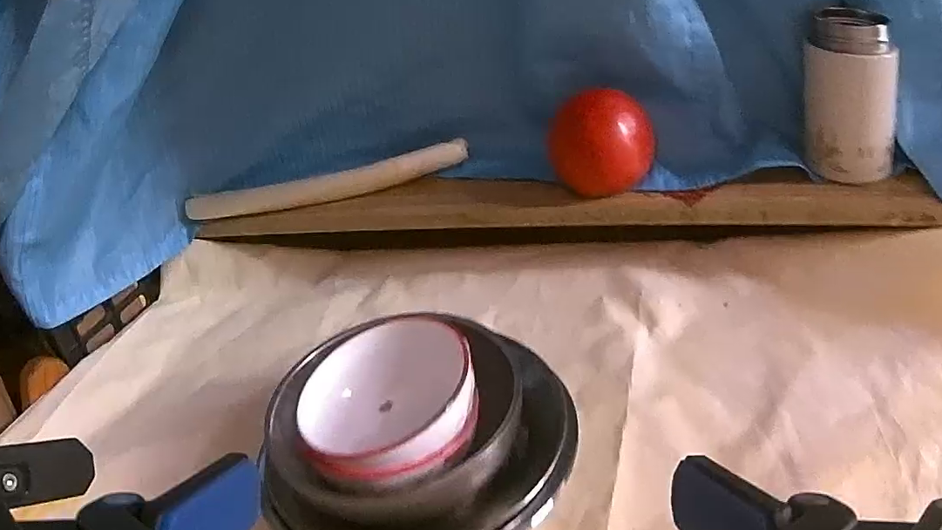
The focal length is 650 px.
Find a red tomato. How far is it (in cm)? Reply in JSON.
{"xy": [599, 133], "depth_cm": 38.9}
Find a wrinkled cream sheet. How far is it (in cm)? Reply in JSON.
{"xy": [885, 374], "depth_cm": 31.8}
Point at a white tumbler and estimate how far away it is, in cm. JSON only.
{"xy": [851, 59], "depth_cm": 32.5}
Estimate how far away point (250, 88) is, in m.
0.476
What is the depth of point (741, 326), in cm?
38.3
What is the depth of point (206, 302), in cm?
53.0
